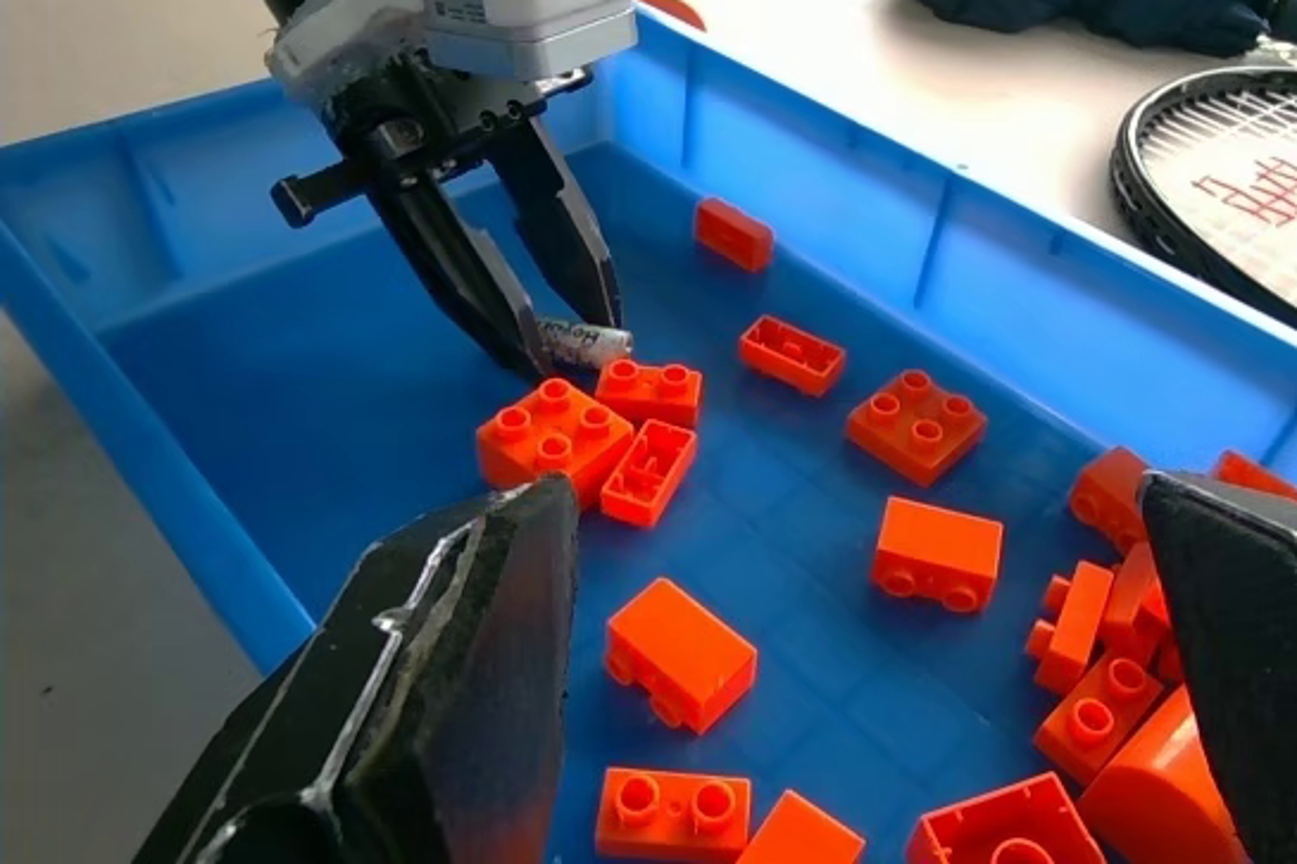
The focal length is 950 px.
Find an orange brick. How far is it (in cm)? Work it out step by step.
Pixel: (674, 650)
Endpoints: (625, 610), (731, 705)
Span in the image = sqrt((731 - 625)^2 + (705 - 610)^2) = 142 px
Physical span ≈ 3.2 cm
Depth = focal length * physical span / span in the image = 950 * 3.2 / 142 = 21.4 cm
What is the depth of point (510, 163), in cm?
29.5
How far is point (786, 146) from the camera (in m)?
0.33
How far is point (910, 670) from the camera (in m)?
0.23
